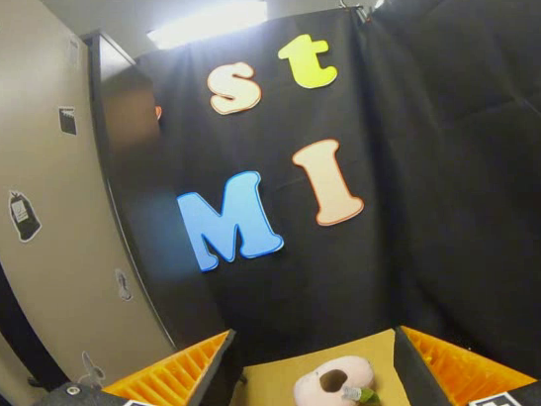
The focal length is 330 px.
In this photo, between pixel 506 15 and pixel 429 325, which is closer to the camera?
pixel 506 15

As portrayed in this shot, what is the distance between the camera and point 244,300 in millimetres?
980

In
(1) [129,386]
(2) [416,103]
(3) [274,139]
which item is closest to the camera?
(1) [129,386]

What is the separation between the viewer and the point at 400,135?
949mm

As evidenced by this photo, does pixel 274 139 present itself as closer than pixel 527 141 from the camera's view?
No

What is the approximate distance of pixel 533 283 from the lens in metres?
0.508

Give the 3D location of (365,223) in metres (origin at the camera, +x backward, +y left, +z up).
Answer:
(-0.979, -0.304, -0.076)

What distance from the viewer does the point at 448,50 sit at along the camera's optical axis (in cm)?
66.1

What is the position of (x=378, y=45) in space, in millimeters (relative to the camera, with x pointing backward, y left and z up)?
(-1014, -395, 687)

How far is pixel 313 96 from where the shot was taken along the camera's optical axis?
1.080m

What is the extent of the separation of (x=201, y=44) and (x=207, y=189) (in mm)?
710

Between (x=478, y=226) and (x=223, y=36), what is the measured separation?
1.240 meters

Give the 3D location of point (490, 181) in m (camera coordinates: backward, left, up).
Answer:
(-0.628, -0.528, 0.055)

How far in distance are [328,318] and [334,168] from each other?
0.558 meters

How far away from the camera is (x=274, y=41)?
113.7 centimetres

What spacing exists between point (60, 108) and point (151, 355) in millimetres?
413

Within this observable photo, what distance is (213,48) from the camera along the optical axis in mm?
1141

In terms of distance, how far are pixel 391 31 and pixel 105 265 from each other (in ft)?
3.857

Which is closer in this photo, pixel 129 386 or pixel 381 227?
pixel 129 386

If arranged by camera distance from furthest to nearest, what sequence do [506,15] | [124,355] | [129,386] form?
[506,15] > [124,355] > [129,386]

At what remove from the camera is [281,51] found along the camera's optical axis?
1125 millimetres

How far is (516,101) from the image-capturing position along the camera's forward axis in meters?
0.482

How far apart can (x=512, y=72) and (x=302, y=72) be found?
0.787 meters
